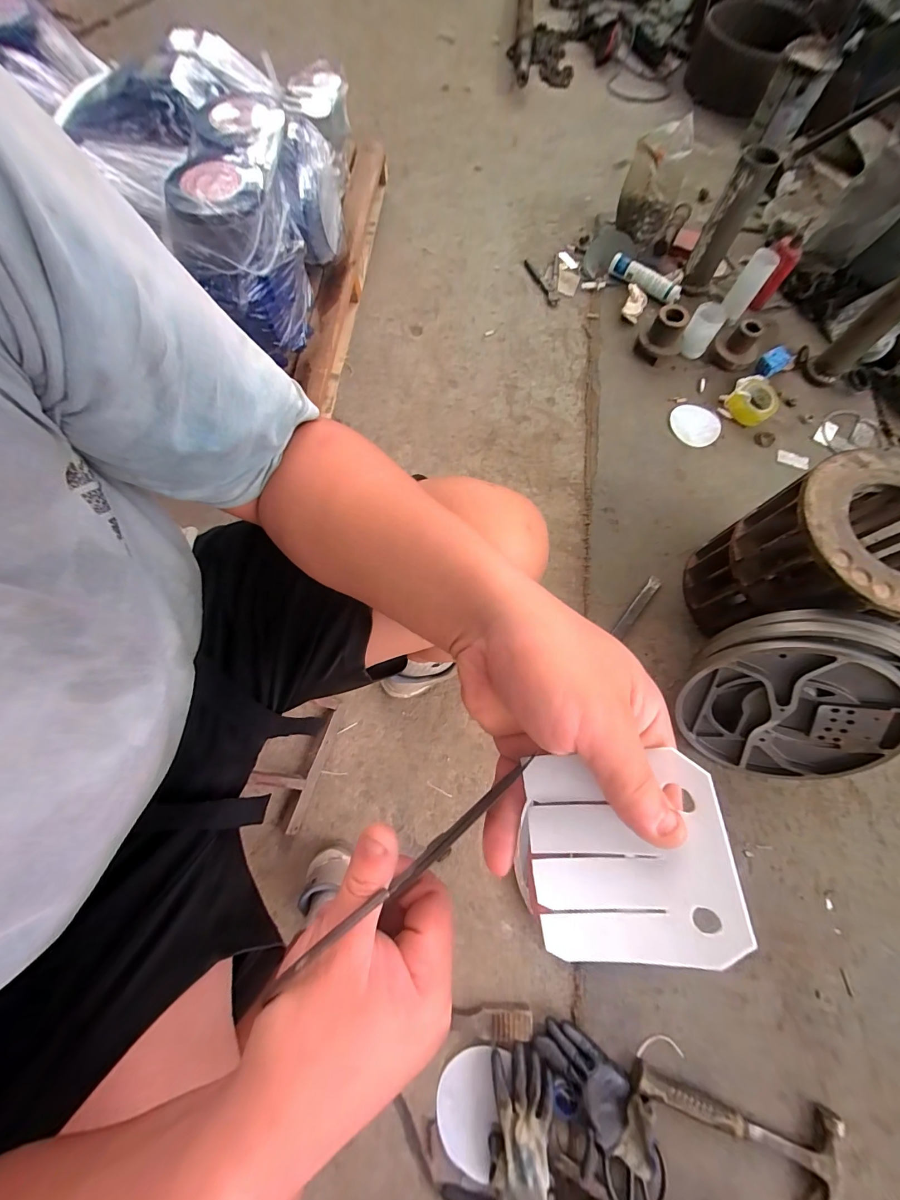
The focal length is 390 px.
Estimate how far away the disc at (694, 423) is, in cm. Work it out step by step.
Opposite edges: (668, 425), (721, 425)
True size ≈ 14.1 cm
Size in pixels = 721 - 668 = 53 px
Depth = focal length * true size / size in pixels = 390 * 14.1 / 53 = 103.8 cm
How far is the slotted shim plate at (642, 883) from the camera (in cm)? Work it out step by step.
Opposite edges: (514, 865), (736, 865)
True size ≈ 10.5 cm
Size in pixels = 736 - 514 = 222 px
Depth = focal length * true size / size in pixels = 390 * 10.5 / 222 = 18.4 cm
